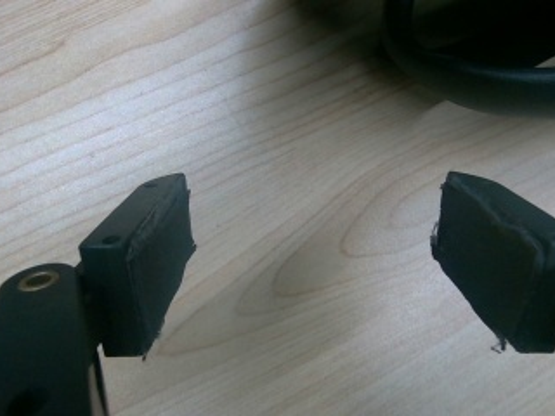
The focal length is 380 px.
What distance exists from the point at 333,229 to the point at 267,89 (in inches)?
2.49

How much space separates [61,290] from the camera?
0.070 meters

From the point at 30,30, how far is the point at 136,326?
14.6cm

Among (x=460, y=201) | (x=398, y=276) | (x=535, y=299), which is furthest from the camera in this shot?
(x=398, y=276)

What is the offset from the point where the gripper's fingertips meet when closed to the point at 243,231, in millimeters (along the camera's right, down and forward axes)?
(-21, 13, 37)

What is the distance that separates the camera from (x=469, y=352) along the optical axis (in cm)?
13.7

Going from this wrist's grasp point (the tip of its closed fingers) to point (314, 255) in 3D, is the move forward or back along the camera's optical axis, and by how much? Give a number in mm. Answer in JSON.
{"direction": "forward", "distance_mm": 35}

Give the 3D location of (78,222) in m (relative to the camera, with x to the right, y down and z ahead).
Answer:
(-0.075, 0.006, 0.144)

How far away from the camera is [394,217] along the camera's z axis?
146 mm

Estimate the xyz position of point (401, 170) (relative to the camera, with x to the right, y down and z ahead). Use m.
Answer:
(0.050, -0.015, 0.149)

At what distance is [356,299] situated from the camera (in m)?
0.140

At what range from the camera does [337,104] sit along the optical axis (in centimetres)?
15.4

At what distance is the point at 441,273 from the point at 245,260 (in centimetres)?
7.5

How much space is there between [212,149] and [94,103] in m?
0.051

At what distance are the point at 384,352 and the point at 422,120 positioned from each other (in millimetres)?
93

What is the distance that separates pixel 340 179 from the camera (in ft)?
0.486

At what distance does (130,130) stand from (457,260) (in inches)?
4.95

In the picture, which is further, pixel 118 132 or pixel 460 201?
pixel 118 132

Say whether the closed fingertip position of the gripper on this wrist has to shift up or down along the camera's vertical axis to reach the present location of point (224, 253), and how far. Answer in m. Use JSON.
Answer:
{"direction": "down", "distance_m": 0.022}

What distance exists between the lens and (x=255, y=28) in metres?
0.159

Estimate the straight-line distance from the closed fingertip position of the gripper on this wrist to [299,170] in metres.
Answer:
0.042

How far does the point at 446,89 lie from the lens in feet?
0.383

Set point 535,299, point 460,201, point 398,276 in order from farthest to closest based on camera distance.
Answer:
1. point 398,276
2. point 460,201
3. point 535,299

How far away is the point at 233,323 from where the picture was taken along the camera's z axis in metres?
0.138

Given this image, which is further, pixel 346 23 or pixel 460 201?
pixel 346 23

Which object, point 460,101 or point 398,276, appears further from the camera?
point 398,276

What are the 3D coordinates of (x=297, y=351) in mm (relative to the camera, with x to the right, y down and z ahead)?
(7, 52, 137)
